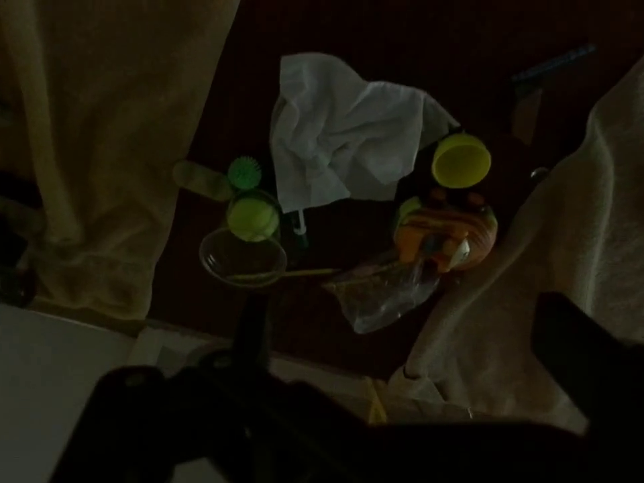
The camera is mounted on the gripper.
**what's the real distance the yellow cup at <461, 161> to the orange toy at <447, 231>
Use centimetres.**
8.2 cm.

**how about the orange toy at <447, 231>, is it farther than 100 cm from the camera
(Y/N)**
N.

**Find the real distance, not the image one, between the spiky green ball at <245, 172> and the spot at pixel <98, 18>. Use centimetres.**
20.2 cm.

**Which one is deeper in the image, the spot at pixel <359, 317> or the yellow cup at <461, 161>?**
The spot at pixel <359, 317>.

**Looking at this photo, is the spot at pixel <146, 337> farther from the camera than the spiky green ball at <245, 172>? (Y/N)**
Y.

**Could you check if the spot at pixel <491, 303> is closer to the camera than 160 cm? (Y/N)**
Y.

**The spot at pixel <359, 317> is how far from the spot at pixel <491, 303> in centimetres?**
19.3 cm.

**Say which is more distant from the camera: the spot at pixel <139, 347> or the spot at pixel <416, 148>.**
The spot at pixel <139, 347>.

